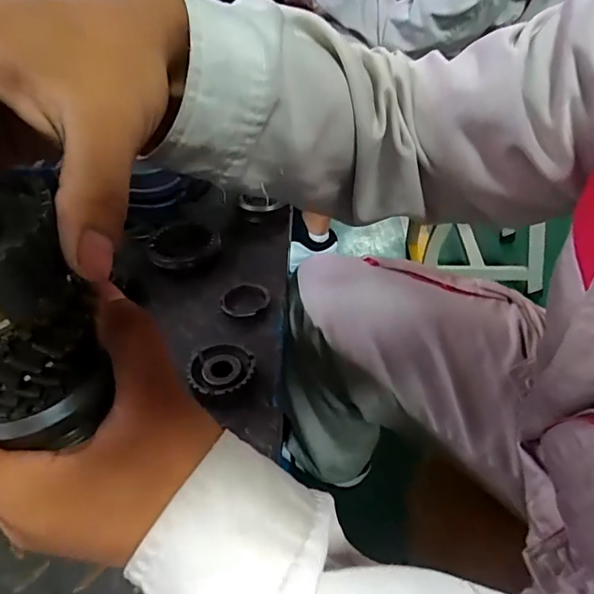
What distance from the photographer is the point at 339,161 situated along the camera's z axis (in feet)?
1.125

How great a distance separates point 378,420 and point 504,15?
866mm

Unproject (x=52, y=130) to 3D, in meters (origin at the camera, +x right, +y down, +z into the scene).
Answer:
(-0.086, -0.059, 0.174)

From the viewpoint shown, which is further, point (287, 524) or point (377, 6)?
point (377, 6)

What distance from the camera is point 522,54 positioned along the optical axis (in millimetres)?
298

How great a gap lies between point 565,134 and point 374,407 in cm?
36.5

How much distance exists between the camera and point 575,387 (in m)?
0.306

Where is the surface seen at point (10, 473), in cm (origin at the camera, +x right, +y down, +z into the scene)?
(-9.8, 6.0, 17.0)

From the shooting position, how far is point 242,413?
394 mm

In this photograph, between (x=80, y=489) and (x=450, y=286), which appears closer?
(x=80, y=489)

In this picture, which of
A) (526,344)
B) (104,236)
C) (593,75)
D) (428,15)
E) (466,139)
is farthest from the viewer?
(428,15)

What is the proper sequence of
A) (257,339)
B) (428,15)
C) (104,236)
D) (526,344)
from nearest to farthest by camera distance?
(104,236) → (257,339) → (526,344) → (428,15)

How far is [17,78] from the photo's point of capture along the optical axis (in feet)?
0.536

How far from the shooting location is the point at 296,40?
1.006 feet

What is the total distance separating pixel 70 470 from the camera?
0.582 ft

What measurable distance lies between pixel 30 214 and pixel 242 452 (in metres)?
0.120

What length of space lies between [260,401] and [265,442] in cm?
3.9

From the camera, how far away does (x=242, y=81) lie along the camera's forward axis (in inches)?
9.75

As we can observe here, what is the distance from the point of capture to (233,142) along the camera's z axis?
0.268m

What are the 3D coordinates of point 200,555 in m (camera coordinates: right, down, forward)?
(-0.035, 0.093, 0.179)

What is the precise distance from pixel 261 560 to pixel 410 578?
0.242 ft

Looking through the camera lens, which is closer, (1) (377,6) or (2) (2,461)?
(2) (2,461)

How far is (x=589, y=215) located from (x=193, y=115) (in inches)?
9.52
